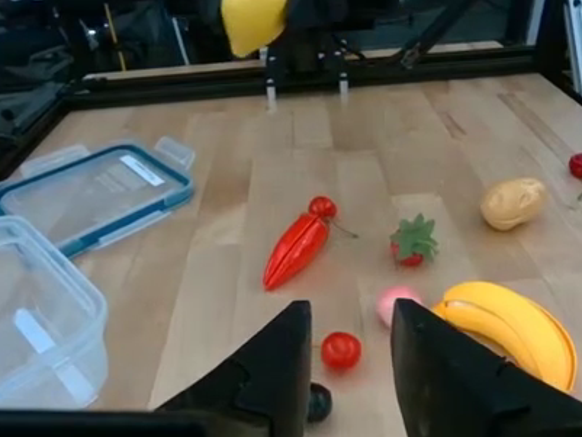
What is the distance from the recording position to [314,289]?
361mm

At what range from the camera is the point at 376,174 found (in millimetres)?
495

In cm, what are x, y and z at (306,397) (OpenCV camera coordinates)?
(0.3, 3.4, 8.9)

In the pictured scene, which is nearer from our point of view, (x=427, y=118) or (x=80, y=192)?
(x=80, y=192)

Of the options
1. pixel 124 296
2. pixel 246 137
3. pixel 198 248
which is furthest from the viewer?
pixel 246 137

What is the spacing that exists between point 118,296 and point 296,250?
0.15 meters

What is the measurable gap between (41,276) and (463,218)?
1.162 ft

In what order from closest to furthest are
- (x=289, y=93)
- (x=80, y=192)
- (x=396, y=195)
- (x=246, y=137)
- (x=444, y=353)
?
(x=444, y=353) < (x=396, y=195) < (x=80, y=192) < (x=246, y=137) < (x=289, y=93)

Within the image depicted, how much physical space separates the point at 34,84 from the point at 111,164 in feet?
10.01

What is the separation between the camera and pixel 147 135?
0.63m

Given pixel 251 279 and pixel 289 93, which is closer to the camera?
pixel 251 279

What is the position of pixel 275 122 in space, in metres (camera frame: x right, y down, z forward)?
(-0.021, -0.126, 0.631)

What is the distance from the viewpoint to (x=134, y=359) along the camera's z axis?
32.0 cm

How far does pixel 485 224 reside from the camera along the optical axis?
408 millimetres

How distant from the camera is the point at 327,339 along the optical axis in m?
0.30

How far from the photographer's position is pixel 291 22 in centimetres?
30.4

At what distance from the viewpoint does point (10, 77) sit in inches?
123.41

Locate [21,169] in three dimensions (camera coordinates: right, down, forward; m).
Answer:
(-0.314, -0.057, 0.560)

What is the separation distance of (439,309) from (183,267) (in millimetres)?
209

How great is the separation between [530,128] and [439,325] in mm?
553

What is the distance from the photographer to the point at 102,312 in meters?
0.27

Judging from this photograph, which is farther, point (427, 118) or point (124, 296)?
point (427, 118)

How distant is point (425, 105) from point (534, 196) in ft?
0.95
